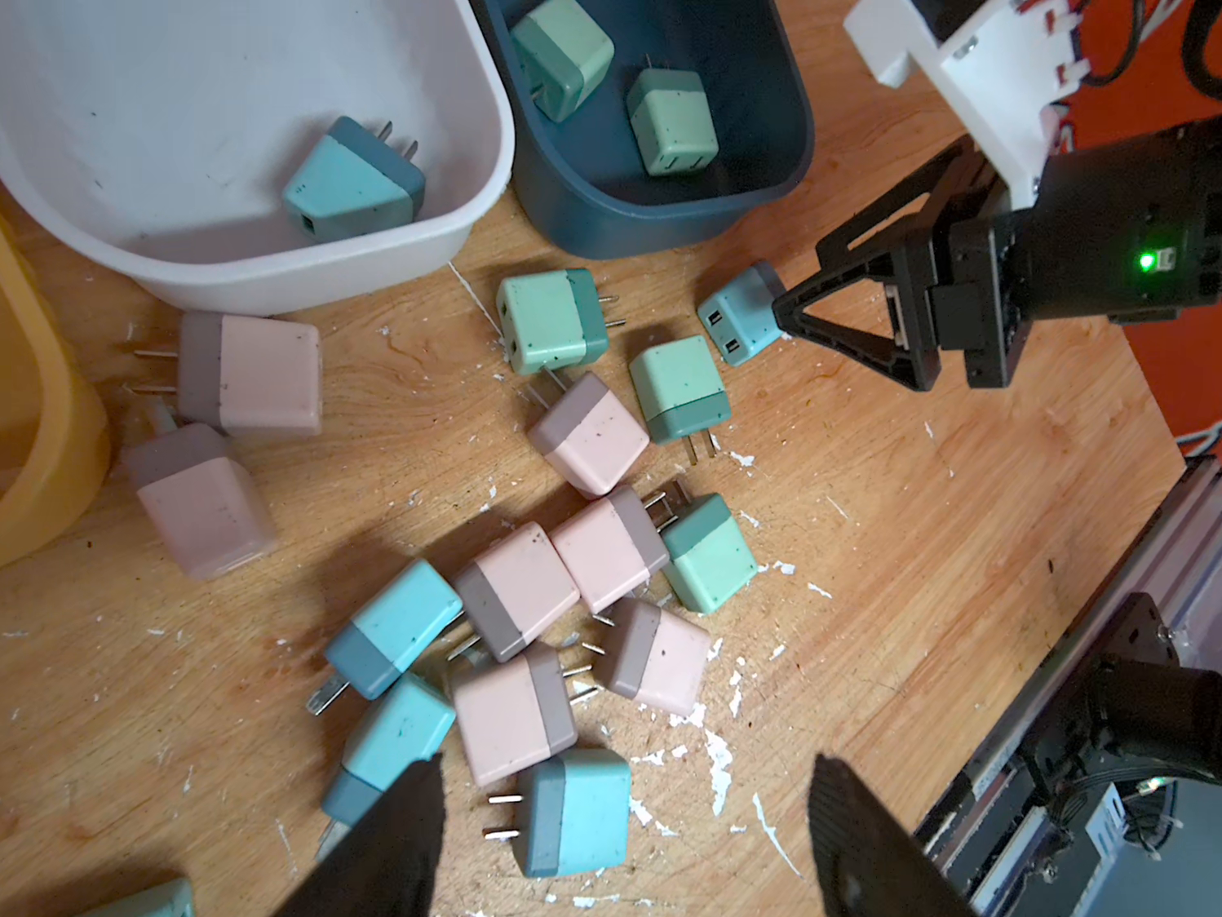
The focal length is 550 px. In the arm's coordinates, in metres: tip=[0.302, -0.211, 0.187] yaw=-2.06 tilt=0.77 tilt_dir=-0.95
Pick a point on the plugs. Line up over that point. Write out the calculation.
Plugs: pixel (515, 589)
Where the gripper would land: (481, 675)
Offset right in the image ≈ 0.012 m
Offset up in the image ≈ 0.033 m
Image right, in the arm's axes = (cos(yaw), sin(yaw)) = (cos(-2.06), sin(-2.06)) = (-0.470, -0.883)
Image up, in the arm's axes = (-sin(yaw), cos(yaw)) = (0.883, -0.470)
Move = offset right × image right + offset up × image up = 0.012 × (-0.470, -0.883) + 0.033 × (0.883, -0.470) = (0.023, -0.026) m
Goal = tip + move = (0.302, -0.211) + (0.023, -0.026) = (0.325, -0.237) m
Length of the move = √(0.023² + (-0.026)²) = 0.035 m
Already lined up (within 0.02 m)? 0.035 ≥ 0.02, so no
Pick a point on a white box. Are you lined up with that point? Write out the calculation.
White box: pixel (304, 280)
Where the gripper would land: (481, 675)
Offset right in the image ≈ -0.075 m
Offset up in the image ≈ 0.136 m
Image right, in the arm's axes = (cos(yaw), sin(yaw)) = (cos(-2.06), sin(-2.06)) = (-0.470, -0.883)
Image up, in the arm's axes = (-sin(yaw), cos(yaw)) = (0.883, -0.470)
Move = offset right × image right + offset up × image up = -0.075 × (-0.470, -0.883) + 0.136 × (0.883, -0.470) = (0.155, 0.002) m
Goal = tip + move = (0.302, -0.211) + (0.155, 0.002) = (0.457, -0.209) m
Length of the move = √(0.155² + 0.002²) = 0.155 m
Lined up (within 0.02 m)? 0.155 ≥ 0.02, so no
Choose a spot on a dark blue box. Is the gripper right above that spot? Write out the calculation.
Dark blue box: pixel (677, 228)
Where the gripper would land: (481, 675)
Offset right in the image ≈ 0.082 m
Offset up in the image ≈ 0.198 m
Image right, in the arm's axes = (cos(yaw), sin(yaw)) = (cos(-2.06), sin(-2.06)) = (-0.470, -0.883)
Image up, in the arm's axes = (-sin(yaw), cos(yaw)) = (0.883, -0.470)
Move = offset right × image right + offset up × image up = 0.082 × (-0.470, -0.883) + 0.198 × (0.883, -0.470) = (0.136, -0.165) m
Goal = tip + move = (0.302, -0.211) + (0.136, -0.165) = (0.438, -0.376) m
Length of the move = √(0.136² + (-0.165)²) = 0.214 m
Lined up (within 0.02 m)? 0.214 ≥ 0.02, so no
